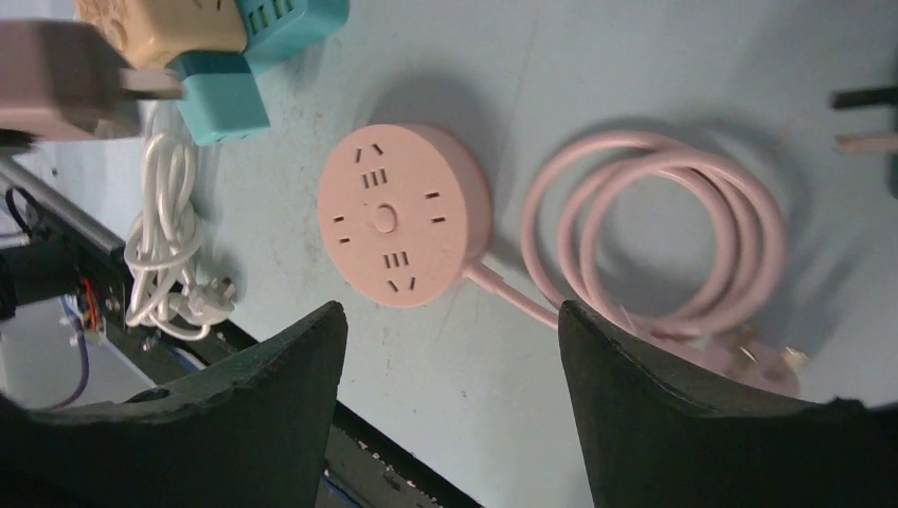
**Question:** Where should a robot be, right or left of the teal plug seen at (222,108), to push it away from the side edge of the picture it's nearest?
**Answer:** left

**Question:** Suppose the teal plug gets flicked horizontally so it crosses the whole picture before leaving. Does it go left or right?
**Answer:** right

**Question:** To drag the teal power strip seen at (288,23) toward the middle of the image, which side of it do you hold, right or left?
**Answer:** right

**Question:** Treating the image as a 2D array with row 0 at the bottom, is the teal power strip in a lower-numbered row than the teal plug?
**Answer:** no

